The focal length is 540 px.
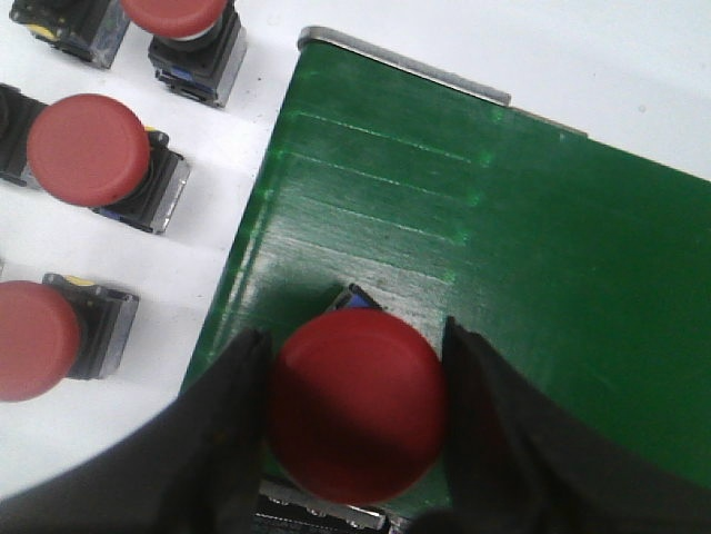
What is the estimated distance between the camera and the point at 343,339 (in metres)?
0.112

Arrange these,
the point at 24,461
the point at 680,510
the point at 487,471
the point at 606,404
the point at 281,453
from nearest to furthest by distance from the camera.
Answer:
the point at 680,510 < the point at 487,471 < the point at 281,453 < the point at 606,404 < the point at 24,461

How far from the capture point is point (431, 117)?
0.198 m

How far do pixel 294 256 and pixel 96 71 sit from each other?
14.7 cm

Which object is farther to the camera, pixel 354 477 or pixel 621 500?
pixel 354 477

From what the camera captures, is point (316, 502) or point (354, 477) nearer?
point (354, 477)

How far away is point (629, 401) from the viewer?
19.6 centimetres

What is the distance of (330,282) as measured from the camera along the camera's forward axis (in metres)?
0.190

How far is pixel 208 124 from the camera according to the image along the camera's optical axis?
0.260 m

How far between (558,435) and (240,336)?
0.212ft

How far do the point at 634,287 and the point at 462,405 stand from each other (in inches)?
4.87

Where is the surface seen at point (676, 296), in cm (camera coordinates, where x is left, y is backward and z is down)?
(-11.7, -20.2, 2.0)

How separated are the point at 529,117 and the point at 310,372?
13.7 centimetres

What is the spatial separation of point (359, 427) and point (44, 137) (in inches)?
5.64

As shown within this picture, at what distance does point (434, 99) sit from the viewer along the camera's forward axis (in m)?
0.199

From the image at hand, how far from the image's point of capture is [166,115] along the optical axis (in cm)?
25.8

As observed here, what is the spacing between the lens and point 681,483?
69 mm

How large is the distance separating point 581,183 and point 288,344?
137 mm

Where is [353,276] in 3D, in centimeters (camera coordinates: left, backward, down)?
(0.1, -19.1, 1.2)

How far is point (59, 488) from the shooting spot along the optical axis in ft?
0.212

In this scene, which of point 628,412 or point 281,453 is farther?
point 628,412

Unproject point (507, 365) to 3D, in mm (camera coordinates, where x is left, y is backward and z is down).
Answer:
(-28, -102, 23)

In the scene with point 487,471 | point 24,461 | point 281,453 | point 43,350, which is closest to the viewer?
point 487,471
